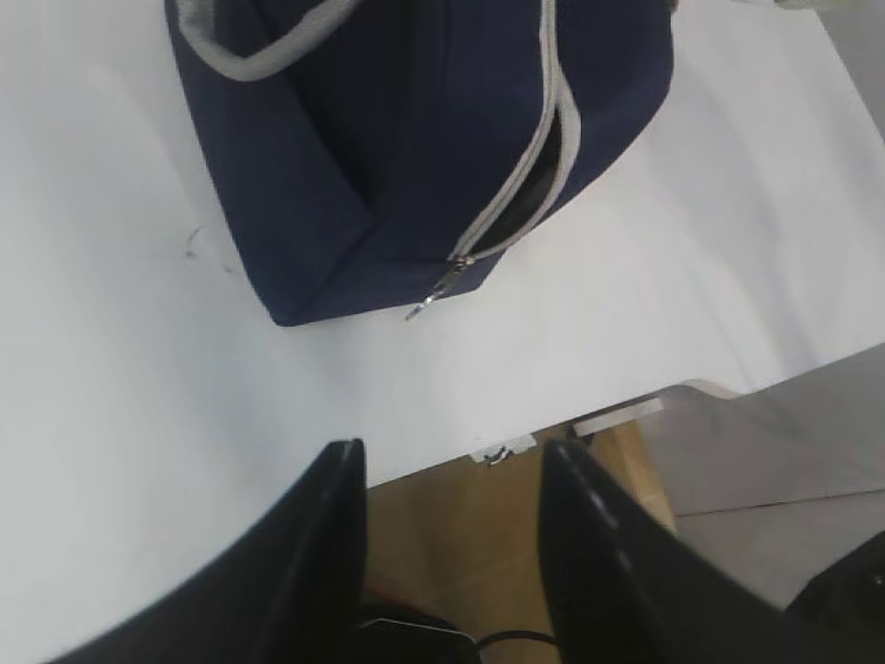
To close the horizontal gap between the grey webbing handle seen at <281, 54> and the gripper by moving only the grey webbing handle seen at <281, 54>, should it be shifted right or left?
Right

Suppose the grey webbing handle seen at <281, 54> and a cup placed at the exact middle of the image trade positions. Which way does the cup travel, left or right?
Left

